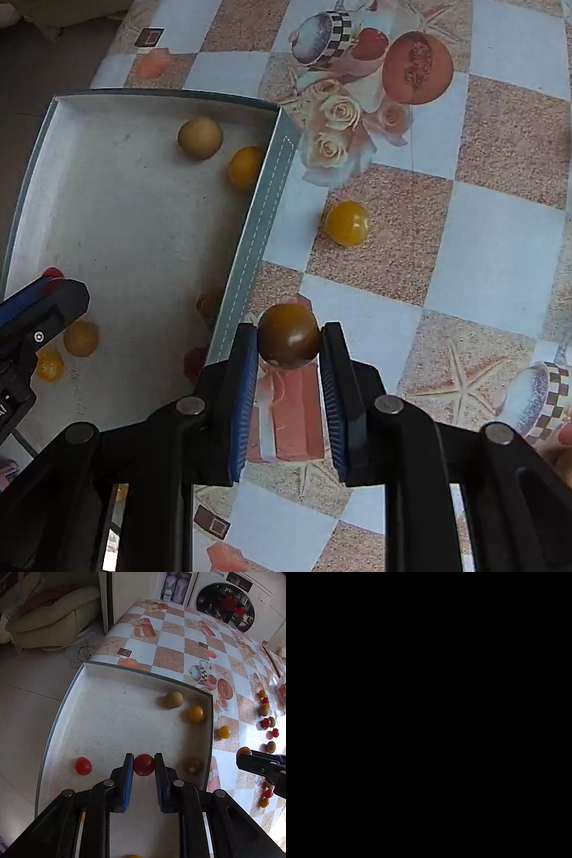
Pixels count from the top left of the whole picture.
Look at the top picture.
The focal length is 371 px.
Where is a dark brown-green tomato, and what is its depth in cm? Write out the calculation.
Pixel: (289, 336)
Edge pixels: (289, 303), (289, 370)
Size in pixels = 370 − 303 = 67 px
Physical size ≈ 2.2 cm
Depth = focal length × physical size ÷ size in pixels = 371 × 2.2 ÷ 67 = 12.2 cm
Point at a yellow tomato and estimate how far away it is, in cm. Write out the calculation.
Pixel: (347, 223)
Edge pixels: (321, 224), (368, 224)
Size in pixels = 368 − 321 = 47 px
Physical size ≈ 2.4 cm
Depth = focal length × physical size ÷ size in pixels = 371 × 2.4 ÷ 47 = 18.9 cm
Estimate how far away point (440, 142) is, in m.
0.178
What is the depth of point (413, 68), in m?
0.188
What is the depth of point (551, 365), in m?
0.142
